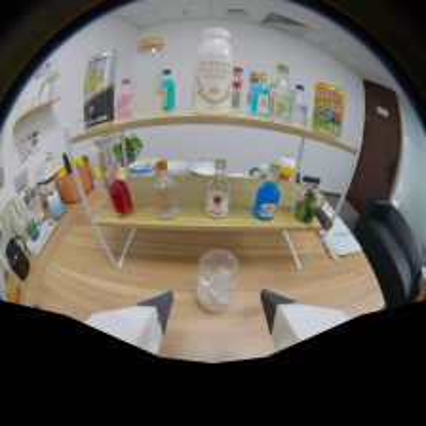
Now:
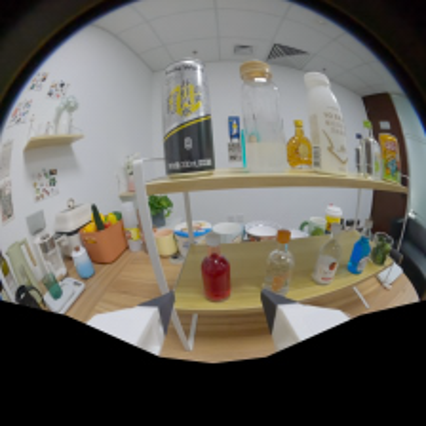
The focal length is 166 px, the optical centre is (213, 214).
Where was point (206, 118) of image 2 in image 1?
[105, 90]
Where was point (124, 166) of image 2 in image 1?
hidden
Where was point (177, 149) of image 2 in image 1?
[87, 113]
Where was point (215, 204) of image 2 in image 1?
[188, 145]
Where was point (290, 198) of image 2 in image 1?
[264, 147]
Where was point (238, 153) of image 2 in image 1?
hidden
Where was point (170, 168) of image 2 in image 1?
[85, 125]
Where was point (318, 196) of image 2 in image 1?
[294, 151]
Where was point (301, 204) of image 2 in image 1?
[275, 155]
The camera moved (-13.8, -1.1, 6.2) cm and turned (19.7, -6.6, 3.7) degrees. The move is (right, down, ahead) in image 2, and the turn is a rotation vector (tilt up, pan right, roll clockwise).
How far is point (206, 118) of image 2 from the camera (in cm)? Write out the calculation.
In image 1: (105, 90)
Lens distortion: too large to triangulate
Depth ~ 15.0 cm
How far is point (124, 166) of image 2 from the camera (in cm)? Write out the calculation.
In image 1: hidden, so can't triangulate
Depth ~ 123.3 cm
